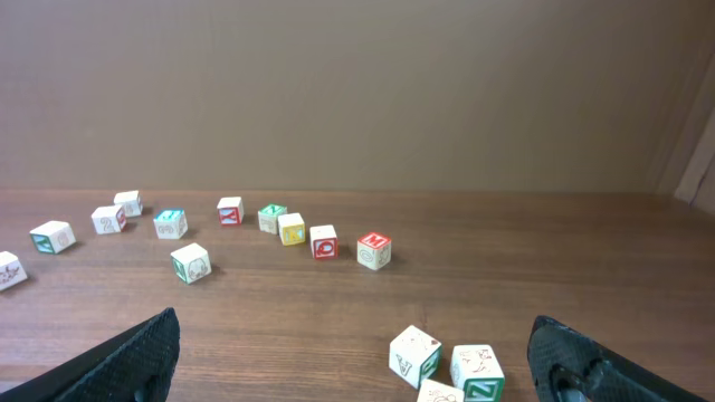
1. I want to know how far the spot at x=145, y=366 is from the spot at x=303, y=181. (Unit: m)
0.565 meters
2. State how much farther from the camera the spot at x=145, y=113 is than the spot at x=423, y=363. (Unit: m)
0.312 meters
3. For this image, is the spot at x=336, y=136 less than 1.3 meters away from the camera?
yes
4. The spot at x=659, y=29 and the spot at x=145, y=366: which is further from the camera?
the spot at x=659, y=29
